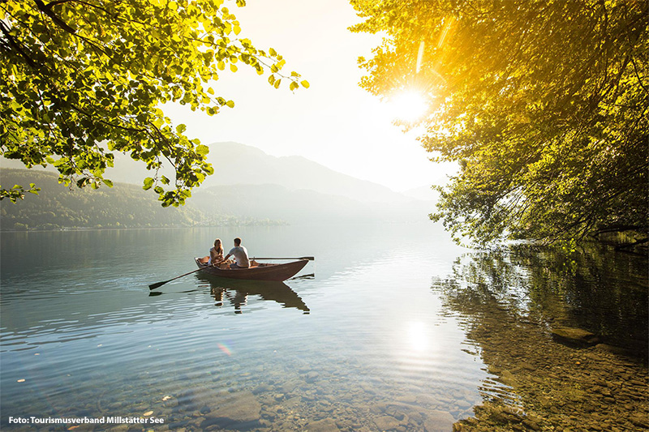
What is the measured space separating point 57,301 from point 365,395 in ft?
63.1

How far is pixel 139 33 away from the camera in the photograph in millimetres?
4750

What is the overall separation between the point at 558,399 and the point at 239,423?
21.5ft

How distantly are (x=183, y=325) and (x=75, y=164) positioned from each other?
938 cm

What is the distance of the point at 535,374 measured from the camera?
809 centimetres

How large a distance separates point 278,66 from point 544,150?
8.98 m

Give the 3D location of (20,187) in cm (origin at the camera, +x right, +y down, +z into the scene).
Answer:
(-572, -53, 623)

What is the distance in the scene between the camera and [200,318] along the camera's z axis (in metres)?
14.4

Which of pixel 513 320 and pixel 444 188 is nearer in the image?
pixel 513 320

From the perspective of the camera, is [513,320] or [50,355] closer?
[50,355]

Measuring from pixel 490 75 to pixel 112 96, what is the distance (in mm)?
7474

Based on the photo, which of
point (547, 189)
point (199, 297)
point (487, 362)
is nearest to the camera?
point (487, 362)

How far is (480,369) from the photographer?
8.58 m

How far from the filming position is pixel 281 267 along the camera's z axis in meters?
21.2

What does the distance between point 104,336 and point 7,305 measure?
9.93 metres

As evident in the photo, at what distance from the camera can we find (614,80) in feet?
23.9

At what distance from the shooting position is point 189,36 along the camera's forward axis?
15.8ft

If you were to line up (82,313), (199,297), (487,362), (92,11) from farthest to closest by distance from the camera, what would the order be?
(199,297) > (82,313) > (487,362) > (92,11)

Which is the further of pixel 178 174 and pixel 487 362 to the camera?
pixel 487 362

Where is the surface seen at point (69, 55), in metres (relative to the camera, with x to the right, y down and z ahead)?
(-3.91, -2.46, 5.07)

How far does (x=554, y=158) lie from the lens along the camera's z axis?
975 centimetres

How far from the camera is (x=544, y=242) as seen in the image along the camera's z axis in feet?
42.8

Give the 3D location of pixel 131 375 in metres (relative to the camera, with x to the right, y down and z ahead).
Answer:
(-5.03, 4.18, 8.64)
